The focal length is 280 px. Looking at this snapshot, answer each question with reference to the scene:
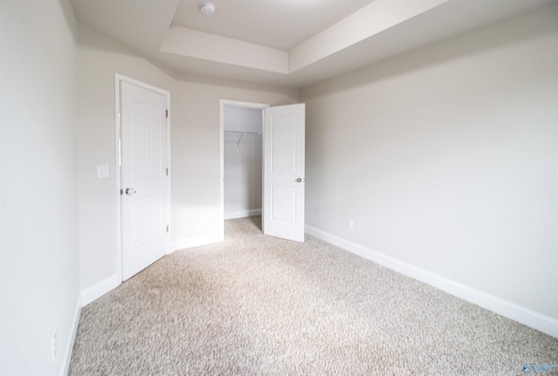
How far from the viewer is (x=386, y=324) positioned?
2.22 meters

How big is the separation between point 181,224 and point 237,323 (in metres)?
1.99

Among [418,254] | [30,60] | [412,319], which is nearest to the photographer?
[30,60]

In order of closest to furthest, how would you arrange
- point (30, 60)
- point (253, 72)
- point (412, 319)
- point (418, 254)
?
point (30, 60)
point (412, 319)
point (418, 254)
point (253, 72)

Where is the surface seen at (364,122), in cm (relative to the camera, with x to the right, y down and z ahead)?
(108, -82, 357)

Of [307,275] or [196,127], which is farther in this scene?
[196,127]

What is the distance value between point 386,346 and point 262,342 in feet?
2.80

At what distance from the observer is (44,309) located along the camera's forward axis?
136 cm

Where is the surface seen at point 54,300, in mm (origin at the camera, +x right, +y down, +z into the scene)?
(-1209, 606, 1534)

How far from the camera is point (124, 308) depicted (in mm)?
2393

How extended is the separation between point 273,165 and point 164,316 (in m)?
2.67

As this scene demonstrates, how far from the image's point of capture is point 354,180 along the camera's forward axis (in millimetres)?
3736

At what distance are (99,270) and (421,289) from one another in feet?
10.0

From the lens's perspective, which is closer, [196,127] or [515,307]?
[515,307]

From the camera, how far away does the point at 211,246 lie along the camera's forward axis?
13.1 feet

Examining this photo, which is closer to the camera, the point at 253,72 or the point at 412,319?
the point at 412,319

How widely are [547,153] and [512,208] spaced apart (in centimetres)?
48

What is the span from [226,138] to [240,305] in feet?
12.7

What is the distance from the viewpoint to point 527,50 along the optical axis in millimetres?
2182

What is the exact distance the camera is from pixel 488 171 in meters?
2.42

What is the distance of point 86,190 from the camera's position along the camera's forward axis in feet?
8.06

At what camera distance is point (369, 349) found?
1933 mm

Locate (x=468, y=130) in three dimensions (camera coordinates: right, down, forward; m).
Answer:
(1.69, -0.51, 2.53)
